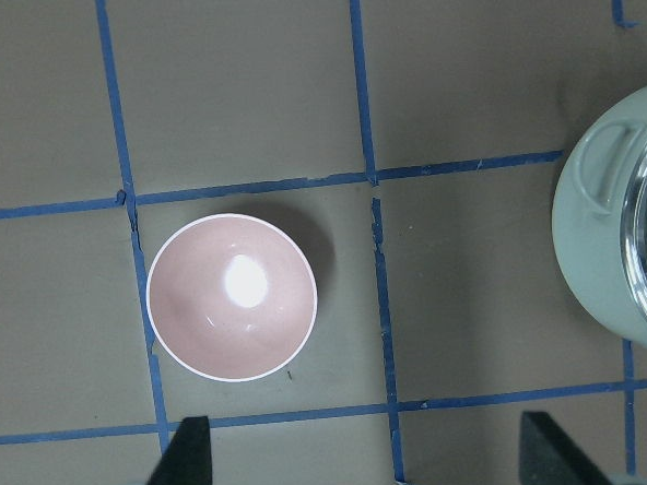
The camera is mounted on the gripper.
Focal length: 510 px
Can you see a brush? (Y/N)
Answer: N
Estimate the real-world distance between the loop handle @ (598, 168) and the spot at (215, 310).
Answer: Roughly 36.5 centimeters.
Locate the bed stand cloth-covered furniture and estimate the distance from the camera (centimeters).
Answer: I don't see any bed stand cloth-covered furniture in this image.
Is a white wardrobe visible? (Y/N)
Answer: N
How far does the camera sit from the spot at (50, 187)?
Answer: Around 50.0 centimeters.
